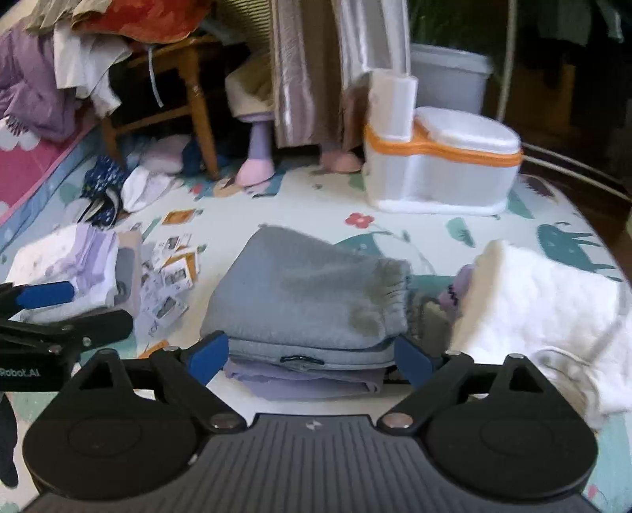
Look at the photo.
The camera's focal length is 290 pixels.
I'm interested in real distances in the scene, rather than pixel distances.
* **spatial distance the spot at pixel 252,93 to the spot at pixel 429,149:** 47.6 cm.
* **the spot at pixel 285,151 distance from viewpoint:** 89.4 cm.
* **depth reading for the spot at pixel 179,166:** 84.0 cm.
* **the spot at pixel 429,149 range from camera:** 51.8 cm.
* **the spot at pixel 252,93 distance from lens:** 67.1 cm.
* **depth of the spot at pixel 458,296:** 35.3 cm.
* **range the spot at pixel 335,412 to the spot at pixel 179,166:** 85.0 cm.
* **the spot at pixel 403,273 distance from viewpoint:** 29.5 cm.
